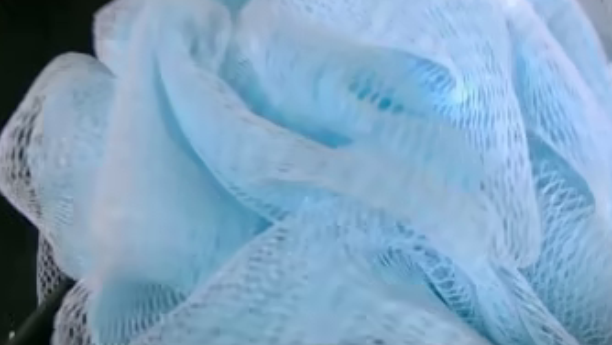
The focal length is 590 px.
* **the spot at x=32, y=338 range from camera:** 0.086 metres
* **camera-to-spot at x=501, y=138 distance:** 0.082 metres
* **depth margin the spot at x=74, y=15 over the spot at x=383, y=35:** 0.111 metres
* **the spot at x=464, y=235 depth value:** 0.078 metres
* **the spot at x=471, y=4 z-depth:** 0.087 metres
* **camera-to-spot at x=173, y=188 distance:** 0.085 metres
